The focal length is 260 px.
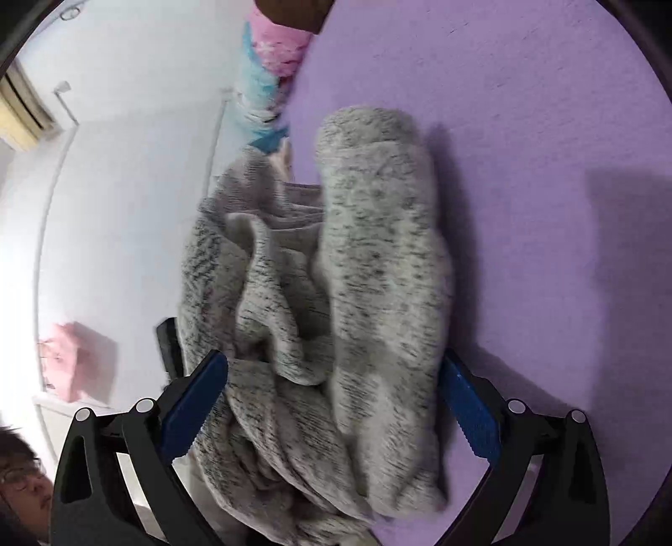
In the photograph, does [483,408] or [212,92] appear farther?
[212,92]

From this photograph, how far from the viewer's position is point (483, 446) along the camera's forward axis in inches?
2.37

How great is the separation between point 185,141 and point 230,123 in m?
0.27

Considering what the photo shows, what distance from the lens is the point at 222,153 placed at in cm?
112.4

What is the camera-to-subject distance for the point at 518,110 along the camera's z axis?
2.43 inches

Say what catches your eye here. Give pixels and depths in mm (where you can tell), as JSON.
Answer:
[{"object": "sheet", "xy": [525, 105]}, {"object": "sweater", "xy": [378, 251]}, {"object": "white wall", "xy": [126, 168], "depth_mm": 1002}]

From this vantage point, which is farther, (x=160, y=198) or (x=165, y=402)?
(x=160, y=198)

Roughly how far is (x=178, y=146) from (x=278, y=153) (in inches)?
31.27

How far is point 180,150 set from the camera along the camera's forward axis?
108.9cm

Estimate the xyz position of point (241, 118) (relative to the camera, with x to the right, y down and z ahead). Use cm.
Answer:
(-42.0, -78.0, 101.8)

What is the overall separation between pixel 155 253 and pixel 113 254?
0.25 metres

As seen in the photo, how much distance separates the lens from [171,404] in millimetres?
66

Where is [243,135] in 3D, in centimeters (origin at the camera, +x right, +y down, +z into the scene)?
(-44.2, -75.6, 114.6)

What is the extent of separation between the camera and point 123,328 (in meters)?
0.90

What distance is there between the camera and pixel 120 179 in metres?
0.99

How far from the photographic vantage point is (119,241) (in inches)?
37.73

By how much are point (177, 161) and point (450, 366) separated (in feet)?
4.76

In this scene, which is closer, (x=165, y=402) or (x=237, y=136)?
(x=165, y=402)
